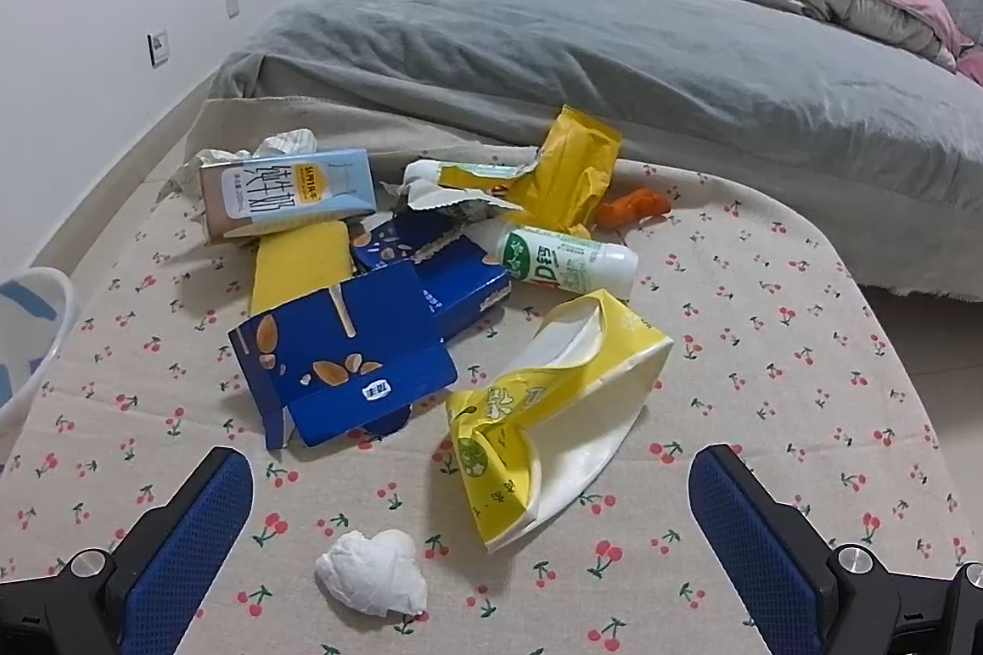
Leave the rightmost of the two items and take the other. Which one gets taken, the white bottle at (547,258) or the yellow sponge?
Options: the white bottle | the yellow sponge
the yellow sponge
If you listed the objects in the order a Hebrew reader scans a line, which comes last, the yellow sponge or the white bottle at (547,258)?
Options: the yellow sponge | the white bottle
the yellow sponge
